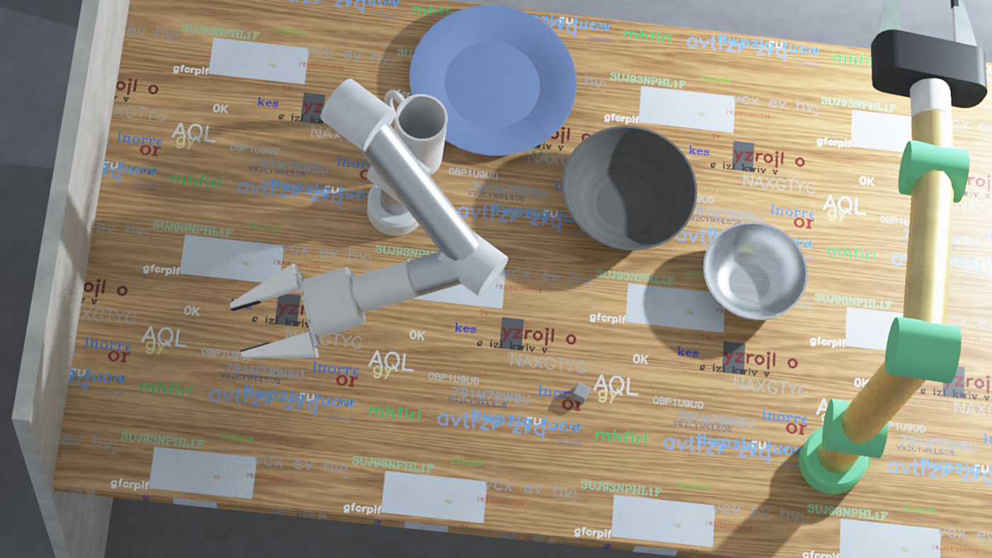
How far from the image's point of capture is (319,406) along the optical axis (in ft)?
9.77

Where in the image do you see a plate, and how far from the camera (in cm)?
[496, 78], 316.5 cm

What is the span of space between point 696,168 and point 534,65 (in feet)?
0.84

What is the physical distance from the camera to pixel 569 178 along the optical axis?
3079 millimetres

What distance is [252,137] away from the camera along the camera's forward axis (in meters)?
3.11

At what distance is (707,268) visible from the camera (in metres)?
3.06

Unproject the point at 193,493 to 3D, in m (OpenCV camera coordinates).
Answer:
(-0.369, 0.262, 2.921)

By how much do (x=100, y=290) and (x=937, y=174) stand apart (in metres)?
1.05

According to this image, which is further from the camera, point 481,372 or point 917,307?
point 481,372

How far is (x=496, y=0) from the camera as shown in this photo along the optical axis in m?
3.70

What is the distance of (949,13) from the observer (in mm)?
3622

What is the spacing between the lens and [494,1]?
370.1 centimetres

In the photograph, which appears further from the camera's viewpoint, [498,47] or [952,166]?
[498,47]

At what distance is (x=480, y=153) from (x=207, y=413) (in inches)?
19.42

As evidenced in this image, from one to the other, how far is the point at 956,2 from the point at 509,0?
98.1cm

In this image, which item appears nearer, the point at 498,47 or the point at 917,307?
the point at 917,307

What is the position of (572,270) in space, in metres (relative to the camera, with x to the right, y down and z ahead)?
(0.098, -0.010, 3.075)

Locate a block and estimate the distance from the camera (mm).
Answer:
(580, 392), 2995 mm

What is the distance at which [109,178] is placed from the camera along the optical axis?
3.07 metres
